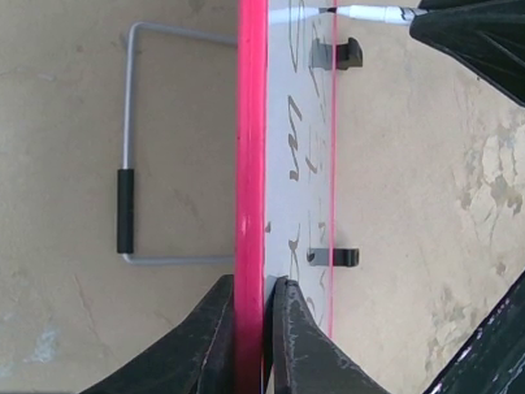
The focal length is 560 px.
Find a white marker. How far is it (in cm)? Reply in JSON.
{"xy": [395, 16], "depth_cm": 31.6}
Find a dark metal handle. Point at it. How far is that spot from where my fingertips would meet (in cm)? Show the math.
Where the fingertips would meet: at (258, 289), depth ≈ 14.8 cm
Dark metal handle: at (124, 199), depth ≈ 35.2 cm
Forward = object depth - fingertip depth = 35.2 - 14.8 = 20.4 cm
Right of the fingertips ≈ -9.6 cm
Down from the fingertips ≈ -2.3 cm
Straight-line distance = √(forward² + right² + down²) = √(20.4² + (-9.6)² + (-2.3)²) = 22.7 cm
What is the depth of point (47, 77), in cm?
33.2
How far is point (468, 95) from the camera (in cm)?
50.7
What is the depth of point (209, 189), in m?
0.384
